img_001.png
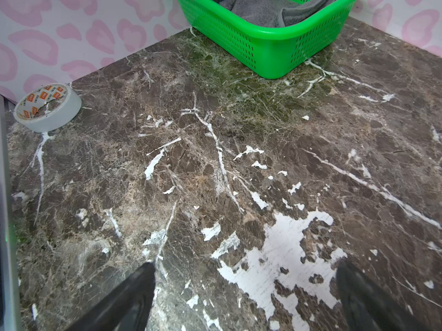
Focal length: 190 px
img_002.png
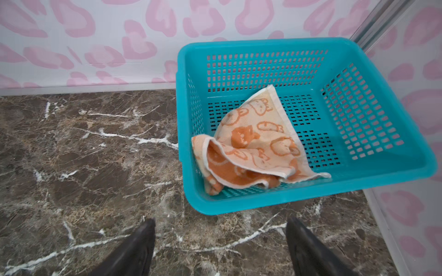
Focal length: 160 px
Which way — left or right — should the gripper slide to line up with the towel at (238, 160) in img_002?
Right.
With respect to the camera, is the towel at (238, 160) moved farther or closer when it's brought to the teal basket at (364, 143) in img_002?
Farther.
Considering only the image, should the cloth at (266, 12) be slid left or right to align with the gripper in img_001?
Left.
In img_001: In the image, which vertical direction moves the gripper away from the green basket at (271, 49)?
Down.
